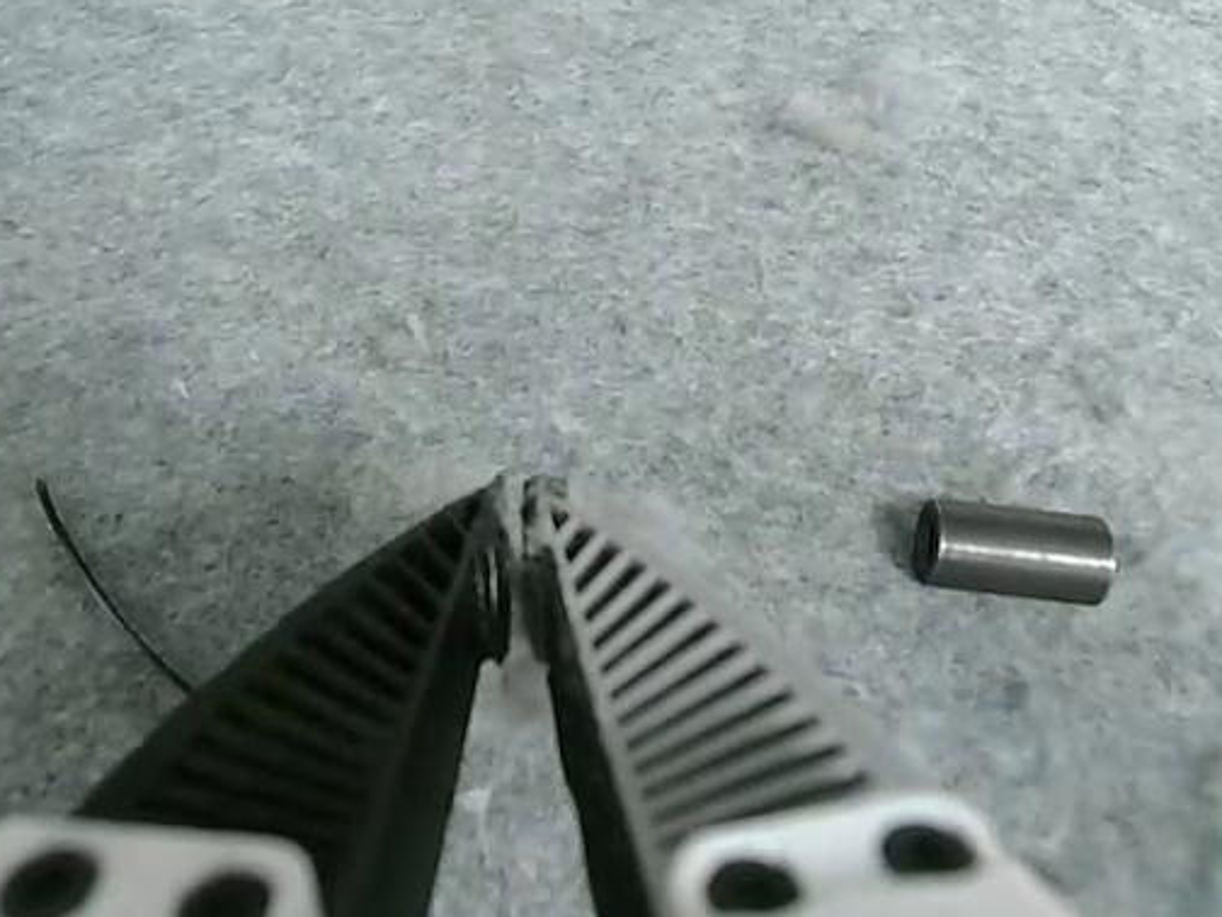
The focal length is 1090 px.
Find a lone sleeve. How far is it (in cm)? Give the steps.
Position in the image: (1014, 551)
Edge pixels: (1009, 594), (1020, 507)
Apparent size = √((1020 − 1009)² + (594 − 507)²) = 88 px
Real size ≈ 1.7 cm
Distance from the camera = focal length × real size ÷ apparent size = 1090 × 1.7 ÷ 88 = 21.1 cm
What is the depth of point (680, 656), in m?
0.10
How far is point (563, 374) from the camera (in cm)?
25.5
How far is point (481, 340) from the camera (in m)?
0.26
